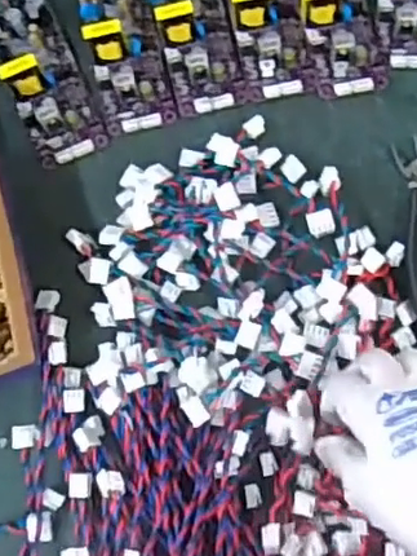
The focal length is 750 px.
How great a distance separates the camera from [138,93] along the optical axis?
0.56 metres

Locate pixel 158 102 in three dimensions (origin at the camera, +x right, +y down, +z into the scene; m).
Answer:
(-0.038, -0.133, 0.563)

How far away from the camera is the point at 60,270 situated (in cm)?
53.8

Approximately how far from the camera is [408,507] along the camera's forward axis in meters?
0.38

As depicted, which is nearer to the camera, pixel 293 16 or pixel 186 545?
pixel 186 545

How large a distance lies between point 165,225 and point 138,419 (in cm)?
13.2

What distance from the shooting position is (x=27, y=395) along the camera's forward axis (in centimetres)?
51.6

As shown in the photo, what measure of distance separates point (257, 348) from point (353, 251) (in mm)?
95

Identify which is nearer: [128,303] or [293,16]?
[128,303]

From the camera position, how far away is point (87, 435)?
49.5 centimetres

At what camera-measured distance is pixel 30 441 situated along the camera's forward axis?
19.63 inches

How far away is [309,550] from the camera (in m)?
0.47

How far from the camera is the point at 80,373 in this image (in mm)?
514

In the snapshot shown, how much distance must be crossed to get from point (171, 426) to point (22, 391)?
0.11 metres

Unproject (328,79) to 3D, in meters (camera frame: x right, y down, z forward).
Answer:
(0.090, -0.149, 0.552)

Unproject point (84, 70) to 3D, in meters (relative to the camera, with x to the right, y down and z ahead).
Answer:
(-0.095, -0.160, 0.576)

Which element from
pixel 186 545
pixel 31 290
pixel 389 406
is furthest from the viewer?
pixel 31 290

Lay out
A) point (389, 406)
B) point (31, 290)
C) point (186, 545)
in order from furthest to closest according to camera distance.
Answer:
point (31, 290) → point (186, 545) → point (389, 406)

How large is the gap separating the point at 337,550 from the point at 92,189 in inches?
11.94

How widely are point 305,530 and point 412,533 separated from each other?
0.11 m

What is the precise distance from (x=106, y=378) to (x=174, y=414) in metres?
0.05

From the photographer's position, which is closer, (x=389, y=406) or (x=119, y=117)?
(x=389, y=406)

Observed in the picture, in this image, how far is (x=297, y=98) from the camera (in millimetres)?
555
